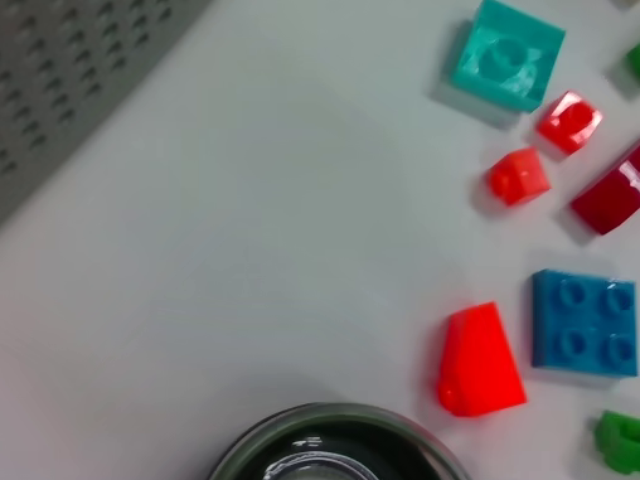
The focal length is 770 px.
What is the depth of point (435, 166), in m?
0.263
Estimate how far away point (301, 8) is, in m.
0.272
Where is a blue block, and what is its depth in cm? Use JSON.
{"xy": [585, 314], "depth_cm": 24.7}
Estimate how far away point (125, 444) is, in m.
0.223
